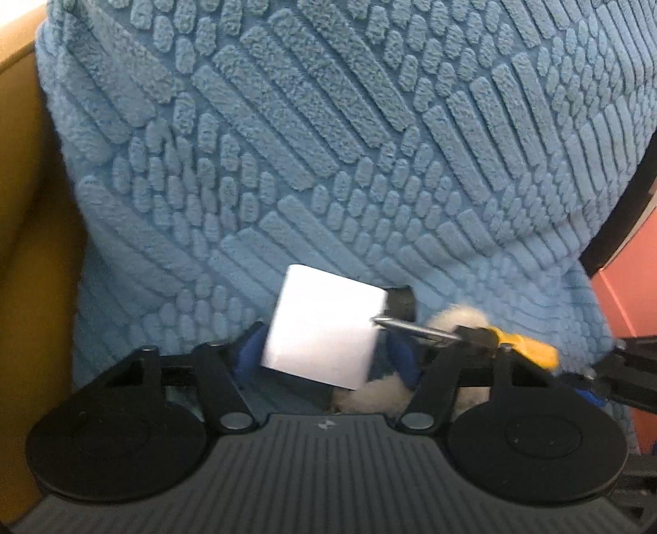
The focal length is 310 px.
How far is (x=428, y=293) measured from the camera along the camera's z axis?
0.531ft

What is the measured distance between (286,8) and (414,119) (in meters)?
0.061

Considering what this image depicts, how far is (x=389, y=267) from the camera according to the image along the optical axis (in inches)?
5.77

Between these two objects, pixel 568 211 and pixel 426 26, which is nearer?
pixel 426 26

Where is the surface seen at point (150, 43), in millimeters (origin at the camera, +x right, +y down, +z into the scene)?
(-53, -64, 62)

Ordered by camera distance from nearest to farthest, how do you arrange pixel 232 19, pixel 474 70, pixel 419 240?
pixel 232 19 < pixel 474 70 < pixel 419 240

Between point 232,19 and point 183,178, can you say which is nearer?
point 232,19

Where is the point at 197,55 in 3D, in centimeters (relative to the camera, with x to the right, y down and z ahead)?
(-3.9, -6.1, 7.1)

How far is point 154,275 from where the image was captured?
10.7 centimetres

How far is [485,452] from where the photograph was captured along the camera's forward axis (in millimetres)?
48

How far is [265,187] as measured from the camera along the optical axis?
0.355 feet

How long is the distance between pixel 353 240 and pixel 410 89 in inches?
2.65

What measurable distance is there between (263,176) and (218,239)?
1.18 inches

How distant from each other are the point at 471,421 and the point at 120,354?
12.9 centimetres

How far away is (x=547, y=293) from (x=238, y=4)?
0.254 m

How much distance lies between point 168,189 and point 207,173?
0.015m

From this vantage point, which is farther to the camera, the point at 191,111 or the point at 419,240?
the point at 419,240

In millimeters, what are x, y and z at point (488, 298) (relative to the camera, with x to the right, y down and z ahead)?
(102, 24, 176)

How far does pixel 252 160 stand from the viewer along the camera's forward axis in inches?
3.93

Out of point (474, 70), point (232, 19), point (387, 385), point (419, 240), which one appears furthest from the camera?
point (419, 240)

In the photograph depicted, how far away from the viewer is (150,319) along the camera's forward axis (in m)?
0.113

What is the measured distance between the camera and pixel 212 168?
96mm

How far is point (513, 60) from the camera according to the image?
0.088 metres
